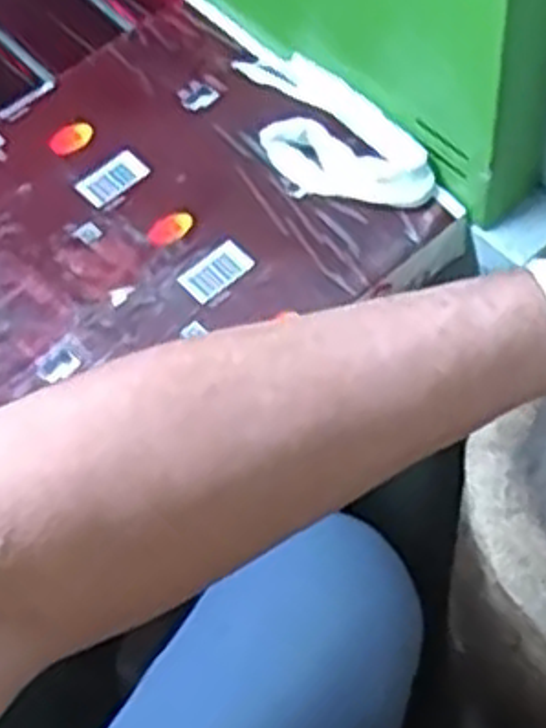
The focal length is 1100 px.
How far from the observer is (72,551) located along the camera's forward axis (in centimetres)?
34.7

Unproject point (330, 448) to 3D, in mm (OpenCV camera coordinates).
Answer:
(20, 29, 382)

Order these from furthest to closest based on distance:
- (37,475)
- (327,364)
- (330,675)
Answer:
1. (330,675)
2. (327,364)
3. (37,475)

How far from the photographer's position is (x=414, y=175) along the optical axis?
0.63 metres

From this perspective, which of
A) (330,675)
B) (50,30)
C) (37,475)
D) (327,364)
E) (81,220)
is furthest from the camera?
(50,30)

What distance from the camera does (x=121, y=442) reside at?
352 mm

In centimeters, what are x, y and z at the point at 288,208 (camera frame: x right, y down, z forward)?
(1.0, -8.8, 64.3)

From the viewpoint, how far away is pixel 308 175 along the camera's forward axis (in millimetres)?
658

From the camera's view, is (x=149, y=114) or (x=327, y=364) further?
(x=149, y=114)

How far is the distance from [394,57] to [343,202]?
4.31 inches

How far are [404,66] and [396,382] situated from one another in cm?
35.7

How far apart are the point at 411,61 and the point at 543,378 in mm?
331

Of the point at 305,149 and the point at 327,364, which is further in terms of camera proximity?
the point at 305,149

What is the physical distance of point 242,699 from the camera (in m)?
0.55

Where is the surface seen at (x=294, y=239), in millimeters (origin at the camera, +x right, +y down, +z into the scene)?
(13, -69, 628)

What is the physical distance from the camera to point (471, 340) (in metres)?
0.40

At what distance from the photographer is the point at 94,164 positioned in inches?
26.90

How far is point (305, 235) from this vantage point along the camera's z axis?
2.071 ft

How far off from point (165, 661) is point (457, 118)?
1.188 ft

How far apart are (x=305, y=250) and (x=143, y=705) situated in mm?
259

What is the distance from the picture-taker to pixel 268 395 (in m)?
0.38

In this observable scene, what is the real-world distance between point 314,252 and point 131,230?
0.356 ft
